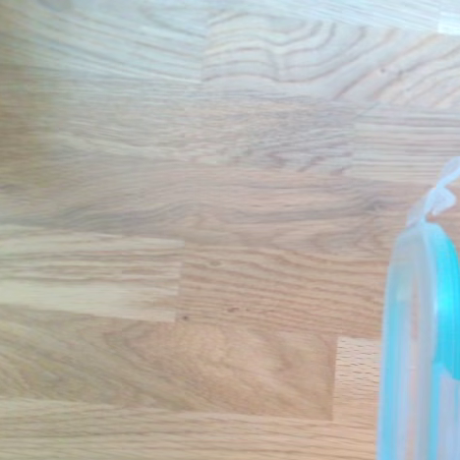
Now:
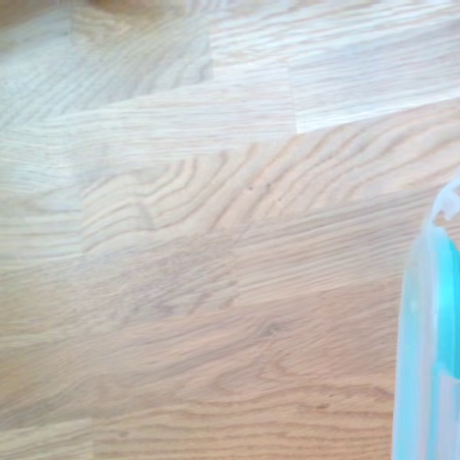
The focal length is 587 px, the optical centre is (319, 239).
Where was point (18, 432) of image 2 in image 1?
[99, 237]
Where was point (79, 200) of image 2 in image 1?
[205, 26]
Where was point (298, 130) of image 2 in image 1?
[439, 29]
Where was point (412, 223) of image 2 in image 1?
out of view
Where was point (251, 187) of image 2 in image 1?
[383, 69]
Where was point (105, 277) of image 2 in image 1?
[221, 112]
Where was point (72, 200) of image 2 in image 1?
[197, 23]
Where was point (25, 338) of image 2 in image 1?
[122, 147]
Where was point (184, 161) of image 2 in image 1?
[322, 23]
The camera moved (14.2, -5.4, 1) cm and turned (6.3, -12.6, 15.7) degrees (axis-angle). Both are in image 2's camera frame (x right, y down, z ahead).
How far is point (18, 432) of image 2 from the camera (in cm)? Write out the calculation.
In image 1: (99, 237)
Lens distortion: small
With the camera's turn undone = (99, 237) rotated by (-6.3, 12.6, -15.7) degrees = (250, 340)
Shift in x = 250 − 18 = 232 px
Pixels from centre = 250 − 319 = -69 px
Depth = (focal length × move right − pixels from centre × move ahead) ÷ shift = (587 × 14.2 − (-69) × 1) ÷ 232 = (8335.4 − (-69)) ÷ 232 = 8404.4 ÷ 232 = 36.2 cm
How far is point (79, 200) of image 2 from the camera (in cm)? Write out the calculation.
In image 1: (205, 26)
Lens distortion: small
With the camera's turn undone = (205, 26) rotated by (-6.3, 12.6, -15.7) degrees = (294, 120)
Shift in x = 294 − 79 = 215 px
Pixels from centre = 294 − 319 = -25 px
Depth = (focal length × move right − pixels from centre × move ahead) ÷ shift = (587 × 14.2 − (-25) × 1) ÷ 215 = (8335.4 − (-25)) ÷ 215 = 8360.4 ÷ 215 = 38.9 cm
